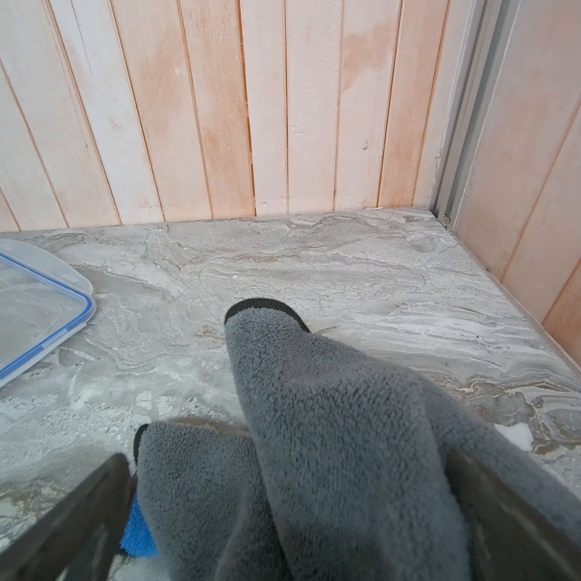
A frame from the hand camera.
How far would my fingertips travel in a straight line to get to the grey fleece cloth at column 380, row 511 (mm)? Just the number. 26
